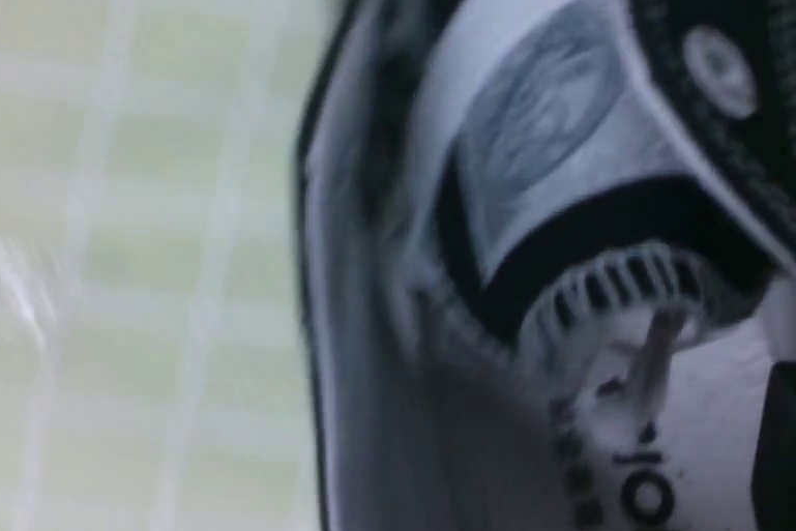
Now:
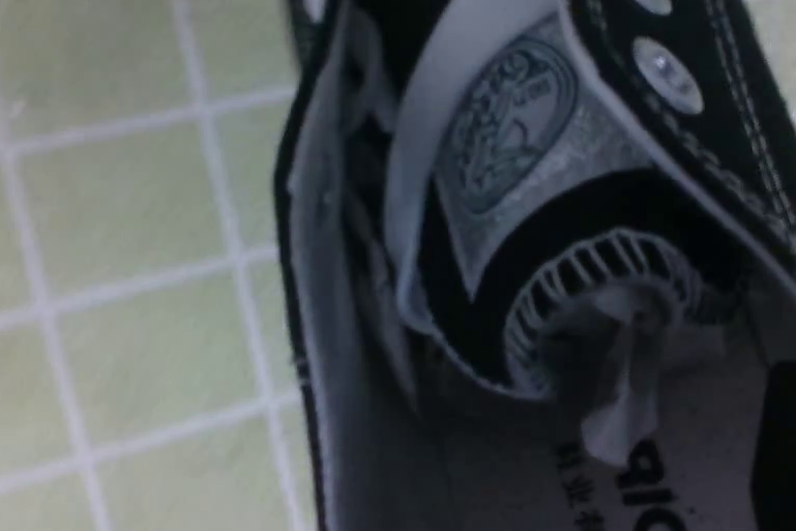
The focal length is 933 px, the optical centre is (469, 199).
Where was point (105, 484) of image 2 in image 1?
out of view
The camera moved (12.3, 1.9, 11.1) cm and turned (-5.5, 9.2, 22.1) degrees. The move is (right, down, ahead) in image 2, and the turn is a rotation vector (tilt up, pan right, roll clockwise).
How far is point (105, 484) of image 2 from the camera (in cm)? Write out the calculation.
In image 1: out of view, so can't triangulate
Depth ≈ 25.0 cm
